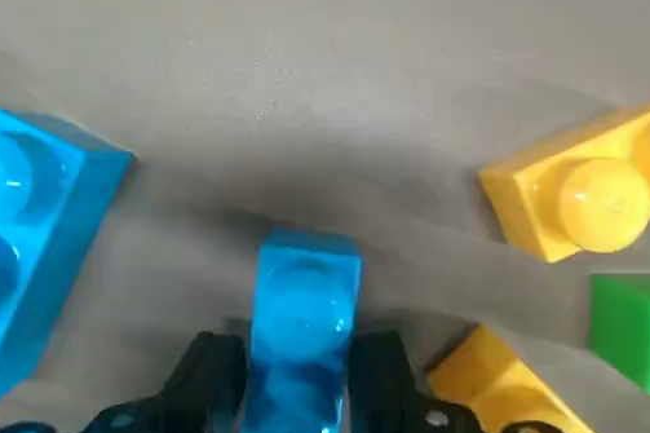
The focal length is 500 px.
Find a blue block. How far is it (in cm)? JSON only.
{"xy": [308, 273], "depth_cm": 13.0}
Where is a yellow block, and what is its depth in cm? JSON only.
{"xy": [483, 376], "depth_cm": 16.4}
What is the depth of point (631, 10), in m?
0.186
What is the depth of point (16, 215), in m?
0.133
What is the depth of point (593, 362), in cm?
19.6
